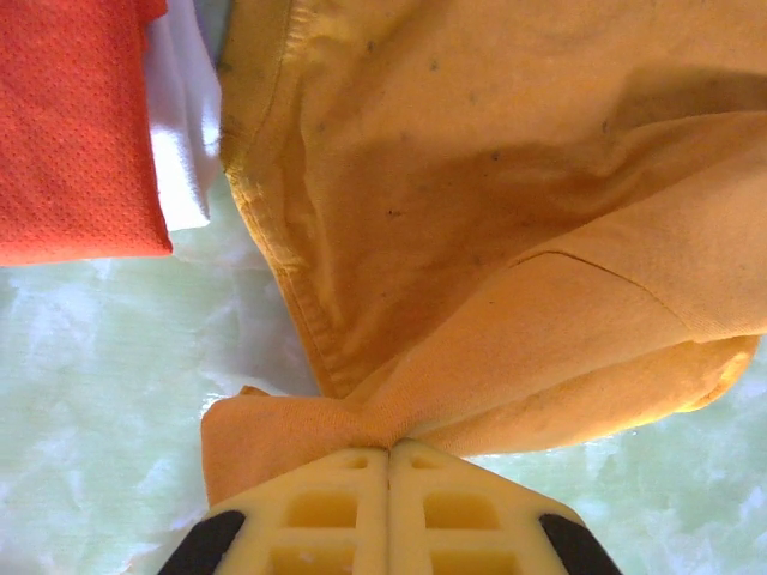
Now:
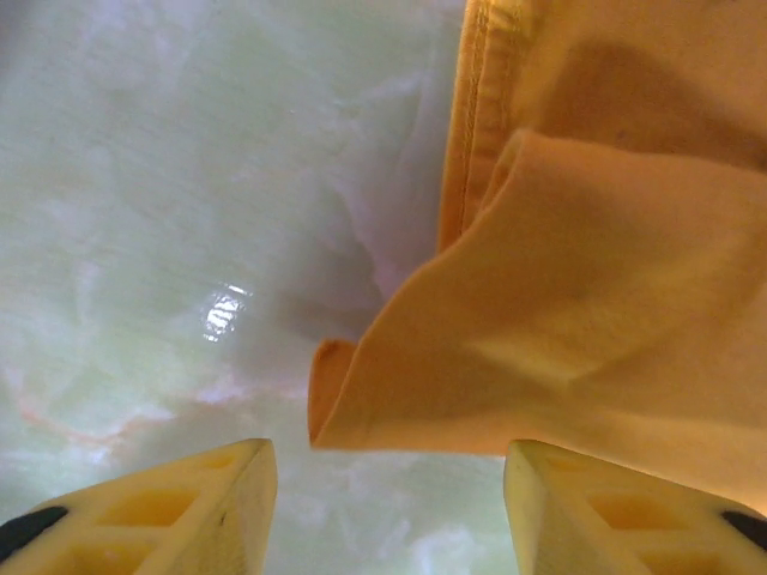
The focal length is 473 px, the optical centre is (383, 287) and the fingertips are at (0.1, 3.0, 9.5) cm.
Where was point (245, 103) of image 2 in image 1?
[137, 349]
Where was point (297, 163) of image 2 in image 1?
[179, 371]
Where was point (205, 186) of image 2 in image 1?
[130, 402]
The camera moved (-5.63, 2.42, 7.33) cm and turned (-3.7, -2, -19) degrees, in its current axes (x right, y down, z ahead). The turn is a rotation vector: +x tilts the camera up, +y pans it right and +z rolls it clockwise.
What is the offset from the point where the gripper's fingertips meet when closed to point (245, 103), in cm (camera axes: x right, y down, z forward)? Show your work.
In image 1: (137, 349)
Lens distortion: small
Without the rotation = (137, 349) rotated by (3.7, 2, 19) degrees = (156, 239)
Parallax in y = 239 - 103 = 136 px
Pixels from centre = 239 - 287 = -48 px
Depth = (focal length × move down - pixels from centre × move ahead) / parallax = (473 × 2.42 - (-48) × 7.33) / 136 = (1144.66 - (-351.84)) / 136 = 1496.5 / 136 = 11.0 cm
Right of the camera = (x - centre x) × depth / focal length = (245 - 383) × 11.0 / 473 = -3.2 cm
Down from the camera = (y - centre y) × depth / focal length = (103 - 287) × 11.0 / 473 = -4.3 cm
From the fingertips = (right, down, depth) - fingertips = (-3.2, -4.3, 11.0) - (0.1, 3.0, 9.5) = (-3.3, -7.3, 1.5) cm
Between the fingers? no
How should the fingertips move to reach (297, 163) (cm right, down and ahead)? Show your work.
In image 1: (179, 371)
Lens distortion: small
Without the rotation = (179, 371) rotated by (3.7, 2, 19) degrees = (188, 273)
Parallax in y = 273 - 163 = 110 px
Pixels from centre = 273 - 287 = -14 px
Depth = (focal length × move down - pixels from centre × move ahead) / parallax = (473 × 2.42 - (-14) × 7.33) / 110 = (1144.66 - (-102.62)) / 110 = 1247.28 / 110 = 11.3 cm
Right of the camera = (x - centre x) × depth / focal length = (297 - 383) × 11.3 / 473 = -2.1 cm
Down from the camera = (y - centre y) × depth / focal length = (163 - 287) × 11.3 / 473 = -3.0 cm
From the fingertips = (right, down, depth) - fingertips = (-2.1, -3.0, 11.3) - (0.1, 3.0, 9.5) = (-2.2, -6.0, 1.8) cm
Between the fingers? no
